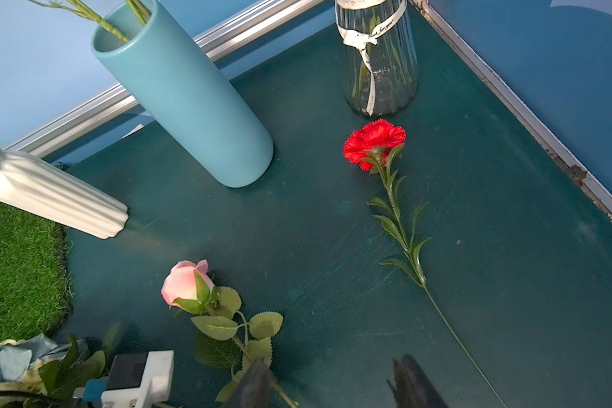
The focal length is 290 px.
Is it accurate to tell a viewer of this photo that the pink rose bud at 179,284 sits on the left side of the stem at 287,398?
Yes.
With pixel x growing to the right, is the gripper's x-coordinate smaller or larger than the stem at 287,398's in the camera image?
Larger.
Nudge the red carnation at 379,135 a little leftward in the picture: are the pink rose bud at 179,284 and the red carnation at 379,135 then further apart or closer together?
Closer together.
